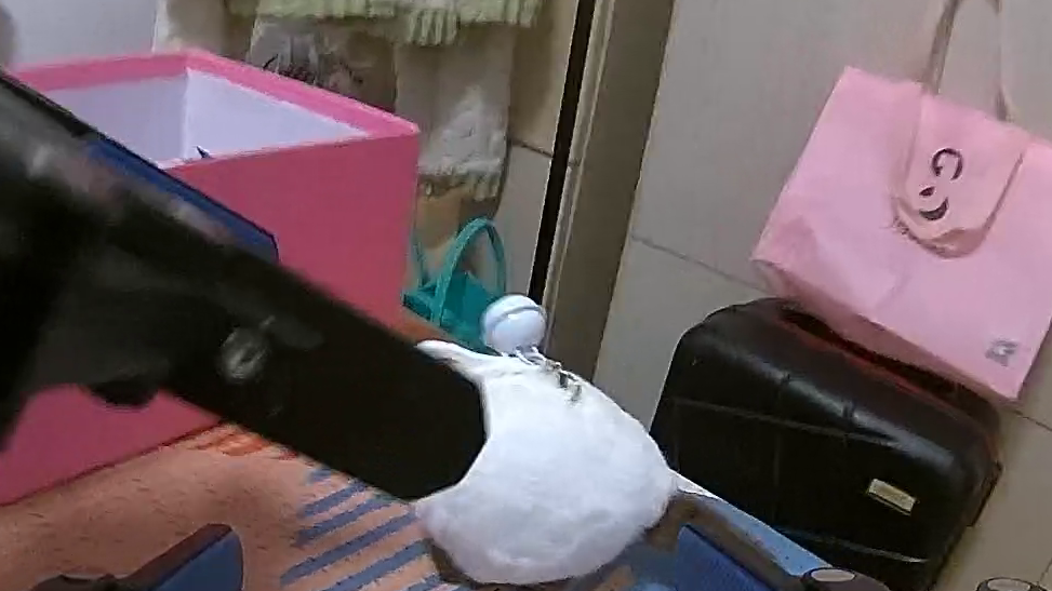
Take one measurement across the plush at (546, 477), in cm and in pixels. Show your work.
True size ≈ 6.8 cm
Edges: (542, 584), (551, 364)
Apparent size = √((551 - 542)² + (584 - 364)²) = 220 px
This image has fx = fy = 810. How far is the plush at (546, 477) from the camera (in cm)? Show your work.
Depth = focal length × true size / apparent size = 810 × 6.8 / 220 = 25.0 cm
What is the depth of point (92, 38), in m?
1.388
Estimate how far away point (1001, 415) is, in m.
0.778
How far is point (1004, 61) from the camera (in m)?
0.671
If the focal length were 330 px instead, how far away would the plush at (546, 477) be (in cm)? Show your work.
Depth = focal length × true size / apparent size = 330 × 6.8 / 220 = 10.2 cm
